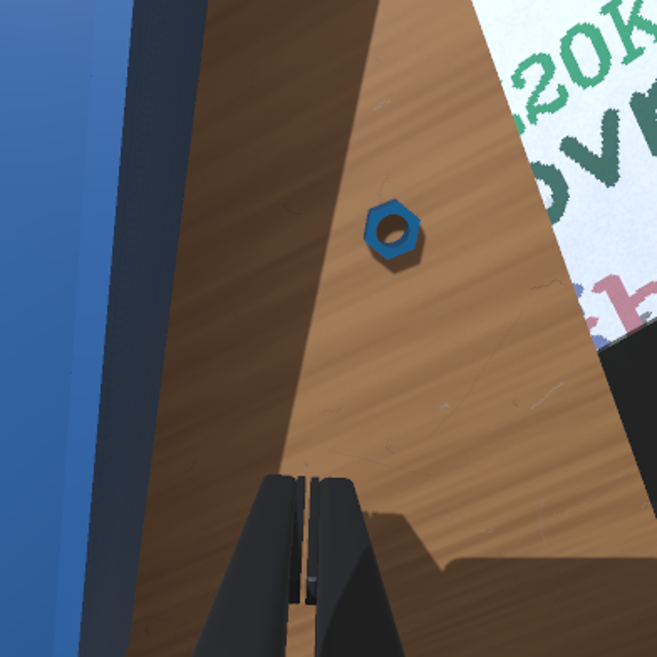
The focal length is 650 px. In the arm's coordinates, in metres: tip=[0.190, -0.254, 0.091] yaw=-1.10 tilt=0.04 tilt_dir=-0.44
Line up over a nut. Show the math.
Nut: at (403, 242)
Spot straight below the gripper: (306, 401)
Offset right in the picture ~ 0.018 m
Offset up in the picture ~ 0.037 m
Picture right, in the arm's axes = (cos(yaw), sin(yaw)) = (cos(-1.10), sin(-1.10)) = (0.454, -0.891)
Picture up, in the arm's axes = (-sin(yaw), cos(yaw)) = (0.891, 0.454)
Move = offset right * picture right + offset up * picture up = 0.018 * (0.454, -0.891) + 0.037 * (0.891, 0.454) = (0.041, 0.001) m
Target = tip + move = (0.190, -0.254) + (0.041, 0.001) = (0.231, -0.253) m
Distance to move = sqrt(0.041**2 + 0.001**2) = 0.041 m
Lined up before moving (within 0.02 m)? 0.041 >= 0.02, so no
